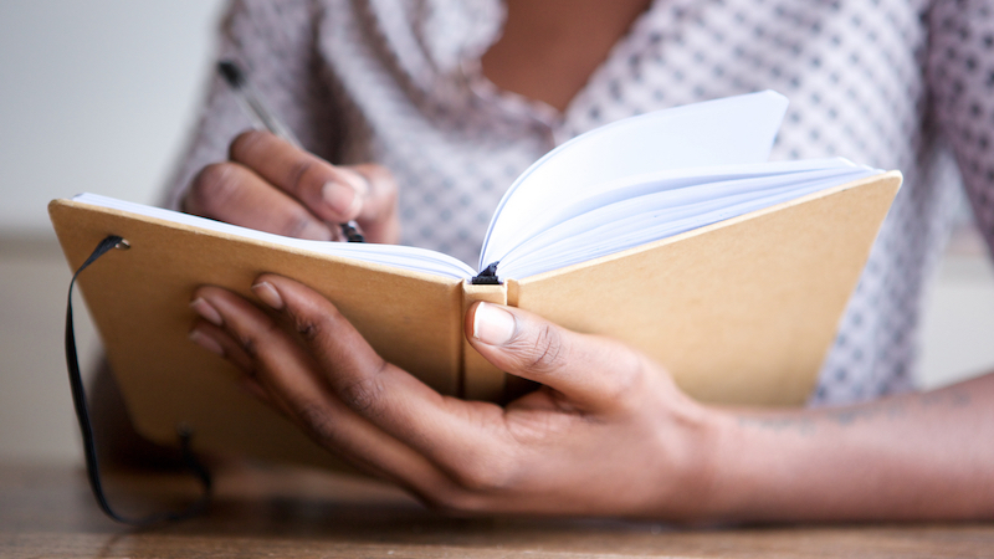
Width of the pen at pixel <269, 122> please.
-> 1.0 cm.
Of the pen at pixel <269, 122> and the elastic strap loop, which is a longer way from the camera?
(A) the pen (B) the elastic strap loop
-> A
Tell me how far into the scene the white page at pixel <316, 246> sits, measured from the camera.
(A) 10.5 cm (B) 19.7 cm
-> B
